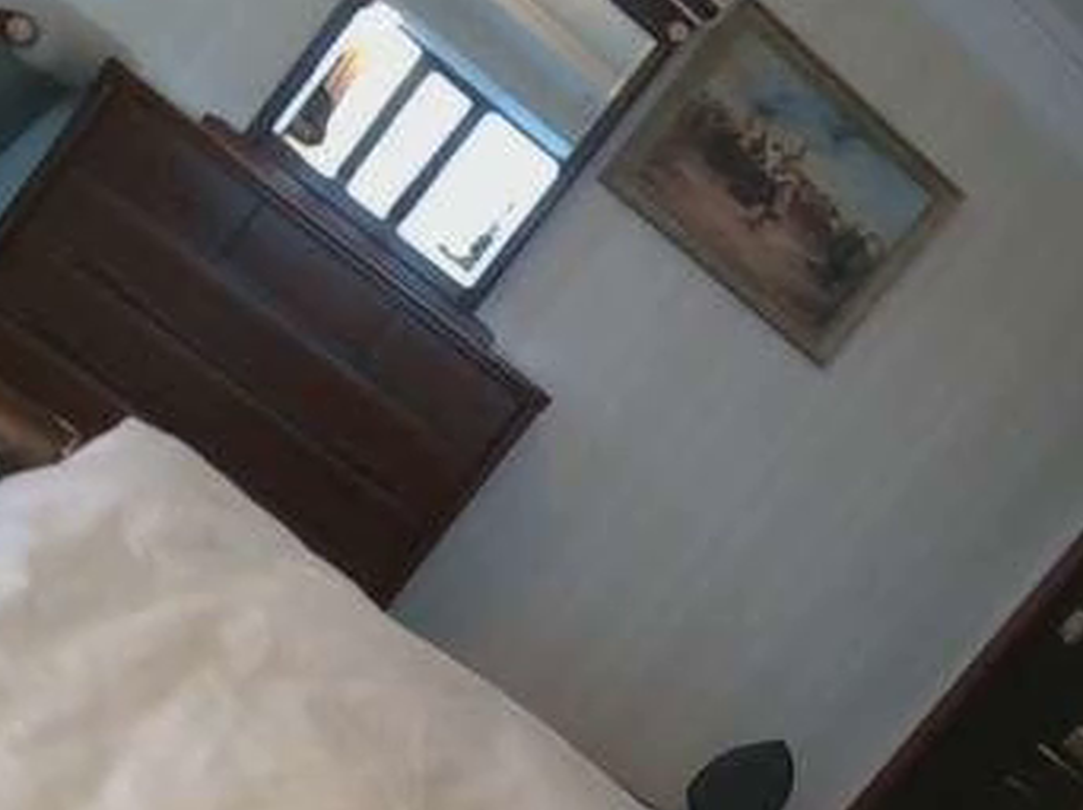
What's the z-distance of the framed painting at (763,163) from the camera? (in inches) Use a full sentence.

Along the camera's viewing axis, the framed painting at (763,163) is 130.5 in out.

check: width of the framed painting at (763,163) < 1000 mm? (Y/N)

Y.

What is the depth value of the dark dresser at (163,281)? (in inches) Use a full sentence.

Seen from the camera, the dark dresser at (163,281) lies at a depth of 106.1 in.

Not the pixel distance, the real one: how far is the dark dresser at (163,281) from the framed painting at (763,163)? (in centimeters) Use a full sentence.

Measured in 3D, the distance from the dark dresser at (163,281) to the framed painting at (763,163) is 155.6 cm.

